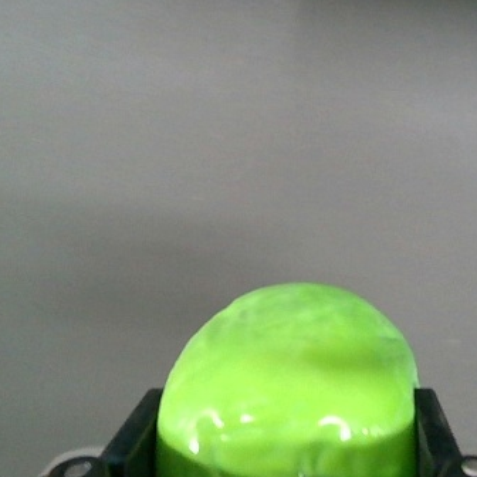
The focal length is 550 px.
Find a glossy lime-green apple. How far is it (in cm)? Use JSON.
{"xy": [288, 447], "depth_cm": 12.8}
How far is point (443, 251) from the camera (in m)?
0.53
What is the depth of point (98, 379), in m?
0.58
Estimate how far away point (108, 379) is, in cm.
58.1
